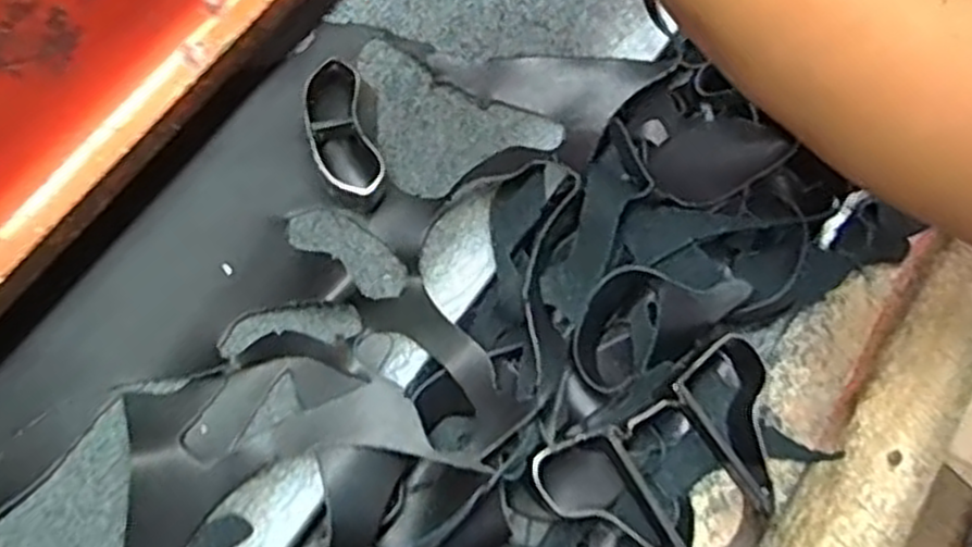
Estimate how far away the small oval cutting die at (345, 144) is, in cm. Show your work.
Edge pixels: (325, 62), (363, 213)
Actual size ≈ 8.7 cm
Size in the image = √((363 - 325)² + (213 - 62)²) = 156 px
Focal length ≈ 850 px
Depth = focal length · actual size / size in the image = 850 · 8.7 / 156 = 47.4 cm
